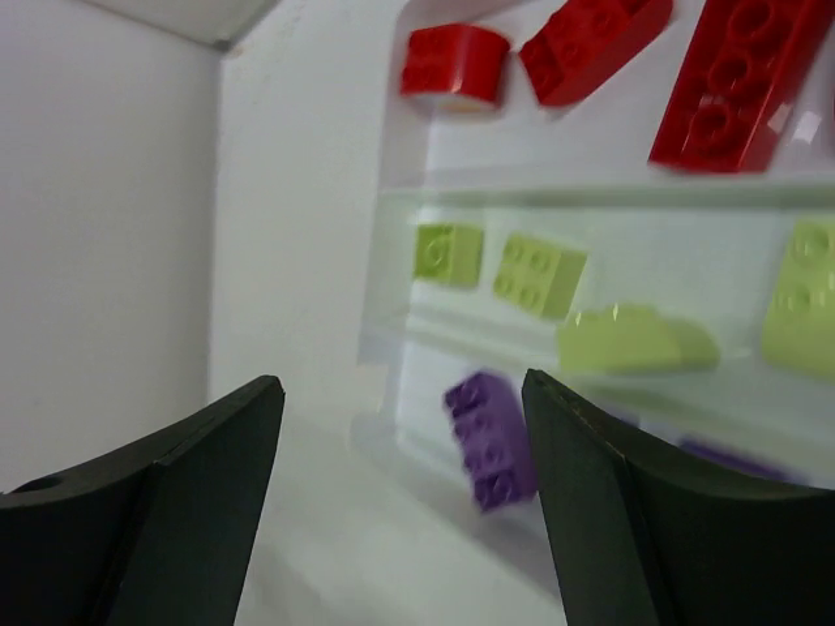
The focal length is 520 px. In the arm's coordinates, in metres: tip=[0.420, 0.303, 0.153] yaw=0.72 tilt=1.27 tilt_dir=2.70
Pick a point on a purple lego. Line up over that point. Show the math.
Purple lego: pixel (483, 404)
Where the gripper would land: (618, 390)
Gap right in the picture ≈ -0.065 m
Gap up in the picture ≈ -0.004 m
Picture right, in the arm's axes = (cos(yaw), sin(yaw)) = (cos(0.72), sin(0.72)) = (0.752, 0.659)
Picture up, in the arm's axes = (-sin(yaw), cos(yaw)) = (-0.659, 0.752)
Move = gap right × picture right + gap up × picture up = -0.065 × (0.752, 0.659) + (-0.004) × (-0.659, 0.752) = (-0.046, -0.046) m
Target = tip + move = (0.420, 0.303) + (-0.046, -0.046) = (0.374, 0.257) m
Length of the move = √((-0.046)² + (-0.046)²) = 0.065 m
Lined up to begin with (within 0.02 m)? 0.065 ≥ 0.02, so no
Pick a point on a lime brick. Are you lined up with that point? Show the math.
Lime brick: pixel (538, 277)
Where the gripper would land: (618, 390)
Gap right in the picture ≈ -0.024 m
Gap up in the picture ≈ 0.052 m
Picture right, in the arm's axes = (cos(yaw), sin(yaw)) = (cos(0.72), sin(0.72)) = (0.752, 0.659)
Picture up, in the arm's axes = (-sin(yaw), cos(yaw)) = (-0.659, 0.752)
Move = gap right × picture right + gap up × picture up = -0.024 × (0.752, 0.659) + 0.052 × (-0.659, 0.752) = (-0.052, 0.023) m
Target = tip + move = (0.420, 0.303) + (-0.052, 0.023) = (0.368, 0.326) m
Length of the move = √((-0.052)² + 0.023²) = 0.057 m
Lined up (within 0.02 m)? 0.057 ≥ 0.02, so no
